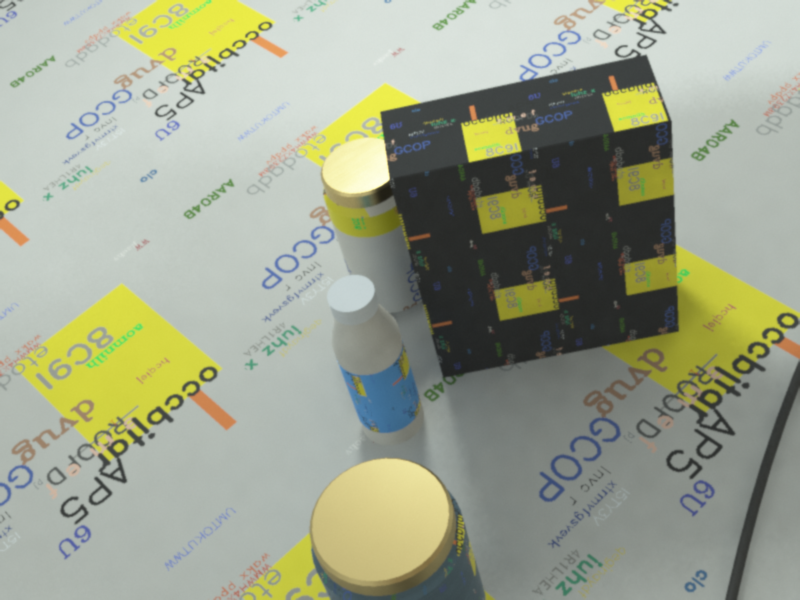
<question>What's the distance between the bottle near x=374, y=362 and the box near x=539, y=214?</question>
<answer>139mm</answer>
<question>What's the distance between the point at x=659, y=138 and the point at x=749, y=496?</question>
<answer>233mm</answer>
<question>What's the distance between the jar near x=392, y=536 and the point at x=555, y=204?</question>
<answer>231mm</answer>
